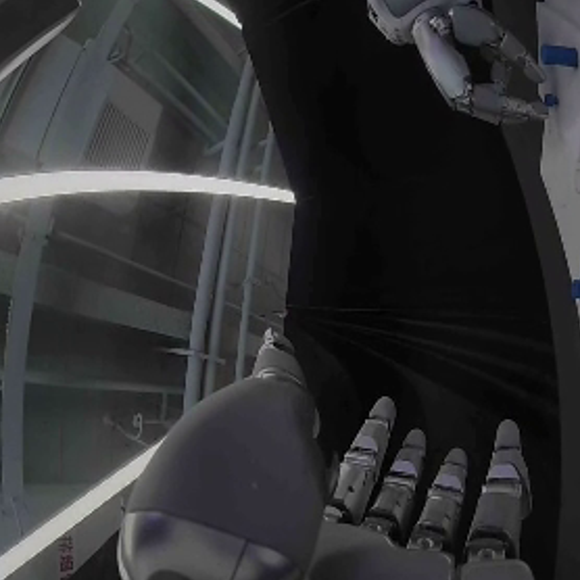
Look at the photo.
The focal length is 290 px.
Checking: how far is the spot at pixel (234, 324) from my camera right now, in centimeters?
~247.8 cm
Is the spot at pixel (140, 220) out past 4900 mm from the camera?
No
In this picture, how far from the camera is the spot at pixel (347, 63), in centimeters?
~123.2 cm
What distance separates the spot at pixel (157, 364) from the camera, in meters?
~2.238 m
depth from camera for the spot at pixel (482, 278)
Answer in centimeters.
~104.7 cm
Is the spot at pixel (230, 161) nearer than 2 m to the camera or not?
No
